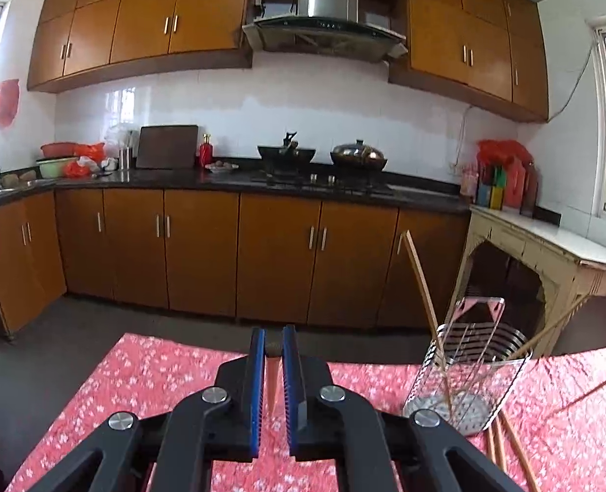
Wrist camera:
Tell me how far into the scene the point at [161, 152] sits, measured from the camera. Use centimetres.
173.6cm
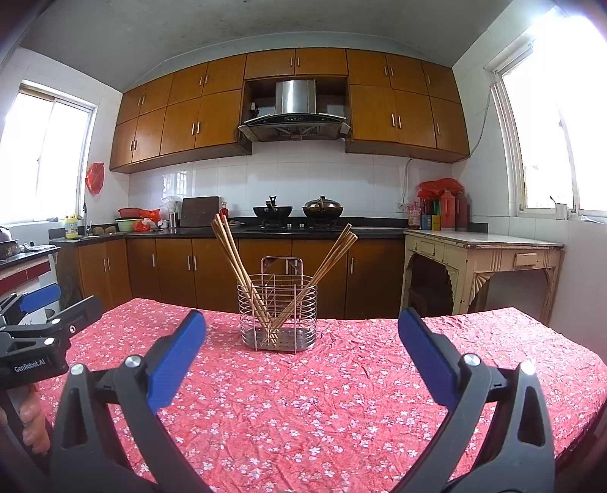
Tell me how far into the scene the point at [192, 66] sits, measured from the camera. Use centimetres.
159.9cm
